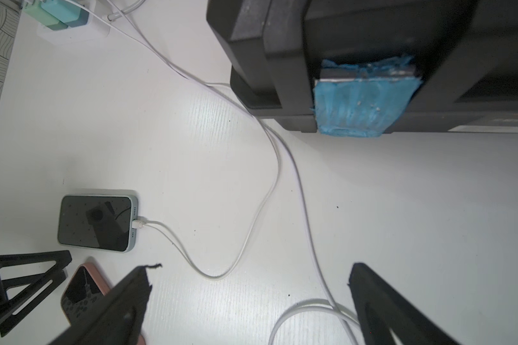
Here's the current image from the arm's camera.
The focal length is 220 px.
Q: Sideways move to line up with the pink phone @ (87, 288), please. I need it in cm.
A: Left 23.3cm.
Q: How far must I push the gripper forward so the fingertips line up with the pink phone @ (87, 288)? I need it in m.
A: Approximately 0.134m.
